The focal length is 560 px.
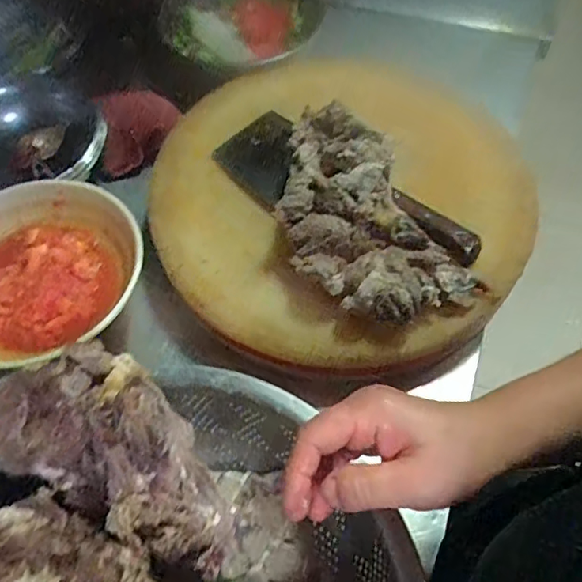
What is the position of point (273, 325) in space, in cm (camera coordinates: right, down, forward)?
(-1.6, 3.2, 51.3)

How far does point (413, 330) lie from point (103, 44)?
0.585 m

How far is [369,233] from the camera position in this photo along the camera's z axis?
1.646 ft

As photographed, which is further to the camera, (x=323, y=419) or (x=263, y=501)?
(x=263, y=501)

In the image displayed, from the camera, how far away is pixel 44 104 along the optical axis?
2.312 ft

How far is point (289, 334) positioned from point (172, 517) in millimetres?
206

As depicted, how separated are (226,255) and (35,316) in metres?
0.192

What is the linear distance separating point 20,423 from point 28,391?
2.3 centimetres

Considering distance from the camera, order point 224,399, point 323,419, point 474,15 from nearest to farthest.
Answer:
point 323,419
point 224,399
point 474,15

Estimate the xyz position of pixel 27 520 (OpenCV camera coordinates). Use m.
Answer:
(-0.162, 0.141, 0.343)

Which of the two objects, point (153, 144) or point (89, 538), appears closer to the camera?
point (89, 538)

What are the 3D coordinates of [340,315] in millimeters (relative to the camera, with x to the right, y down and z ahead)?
(46, 23, 520)

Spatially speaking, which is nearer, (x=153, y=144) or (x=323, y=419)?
(x=323, y=419)

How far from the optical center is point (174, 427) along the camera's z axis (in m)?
0.368

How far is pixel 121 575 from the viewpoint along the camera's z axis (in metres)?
0.329

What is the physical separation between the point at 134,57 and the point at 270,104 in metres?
0.222

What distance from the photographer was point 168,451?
1.171 feet

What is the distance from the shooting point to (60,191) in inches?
23.56

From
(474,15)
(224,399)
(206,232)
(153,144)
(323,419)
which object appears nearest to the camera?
(323,419)

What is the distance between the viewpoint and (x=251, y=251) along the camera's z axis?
58.9 cm

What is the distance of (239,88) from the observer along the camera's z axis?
2.281 feet

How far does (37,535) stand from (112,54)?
64.5 centimetres

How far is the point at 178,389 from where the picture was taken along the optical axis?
1.524 ft
